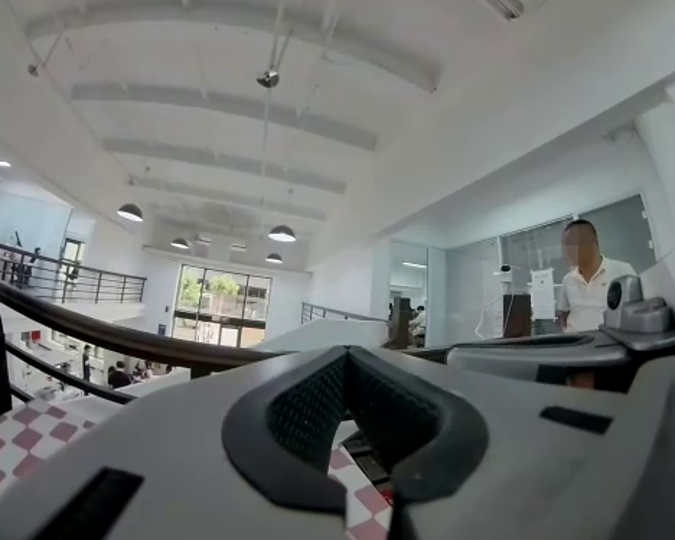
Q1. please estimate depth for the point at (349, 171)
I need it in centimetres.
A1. 399.8 centimetres

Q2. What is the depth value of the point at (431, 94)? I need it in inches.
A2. 74.6 inches

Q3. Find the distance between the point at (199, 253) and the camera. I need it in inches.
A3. 231.5 inches

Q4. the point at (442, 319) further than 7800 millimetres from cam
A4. No

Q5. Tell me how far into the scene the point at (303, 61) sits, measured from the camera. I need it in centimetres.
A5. 182.3 centimetres

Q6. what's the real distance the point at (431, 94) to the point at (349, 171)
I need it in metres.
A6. 2.270 metres

